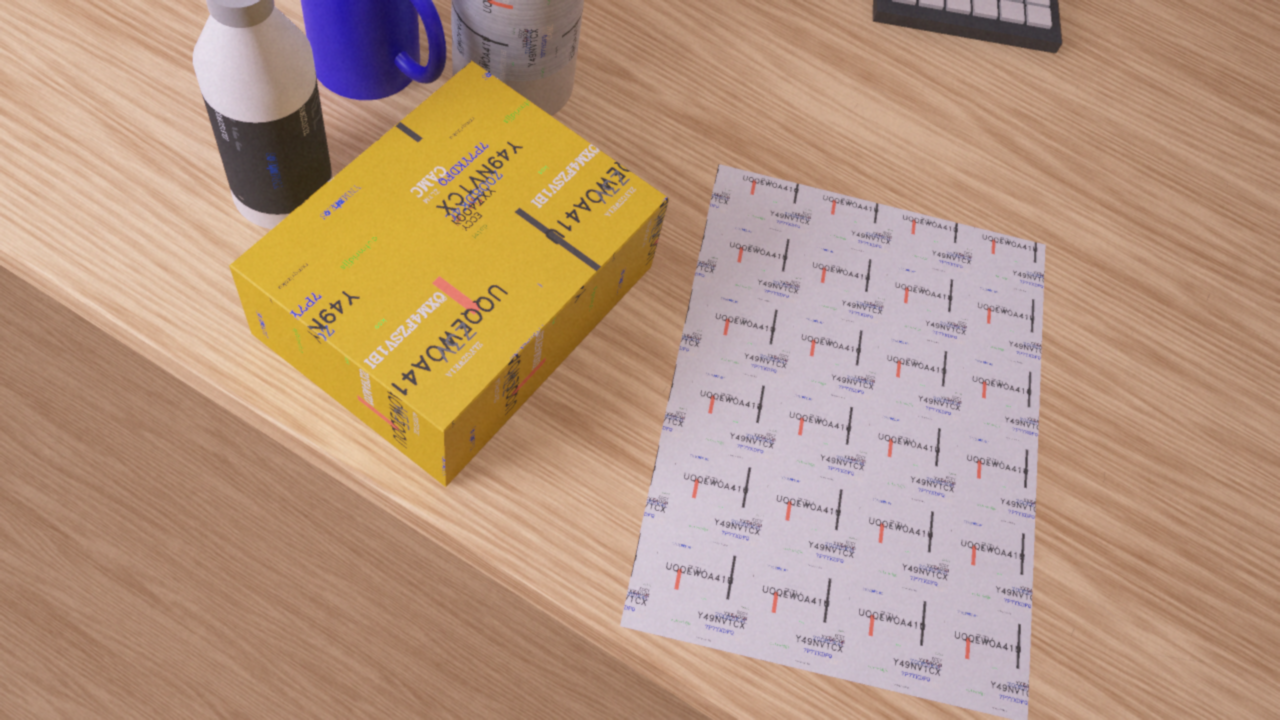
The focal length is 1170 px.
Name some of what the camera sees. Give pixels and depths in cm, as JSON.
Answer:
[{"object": "box", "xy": [451, 268], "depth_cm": 58.3}]

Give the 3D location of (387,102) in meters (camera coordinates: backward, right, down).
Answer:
(-0.714, -0.154, -0.157)

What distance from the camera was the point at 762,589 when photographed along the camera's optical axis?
601 mm

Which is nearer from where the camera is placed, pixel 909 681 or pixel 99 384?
pixel 909 681

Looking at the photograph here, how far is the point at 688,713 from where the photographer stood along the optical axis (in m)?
1.427

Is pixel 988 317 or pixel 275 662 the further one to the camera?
pixel 275 662

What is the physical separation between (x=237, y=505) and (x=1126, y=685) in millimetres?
1154

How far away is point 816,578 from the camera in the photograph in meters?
0.607

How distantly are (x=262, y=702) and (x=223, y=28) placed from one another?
1.023 metres

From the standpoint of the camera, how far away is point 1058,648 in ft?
1.992

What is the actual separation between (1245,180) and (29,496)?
1.365 meters

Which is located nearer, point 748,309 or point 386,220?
point 386,220

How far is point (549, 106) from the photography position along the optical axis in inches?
28.14

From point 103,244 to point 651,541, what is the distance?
0.342 m

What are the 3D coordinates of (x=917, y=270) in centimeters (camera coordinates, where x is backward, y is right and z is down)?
(-70.7, 16.8, -5.4)

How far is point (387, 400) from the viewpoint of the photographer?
561mm

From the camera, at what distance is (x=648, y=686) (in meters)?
1.436

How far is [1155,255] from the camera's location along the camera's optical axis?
0.737 meters
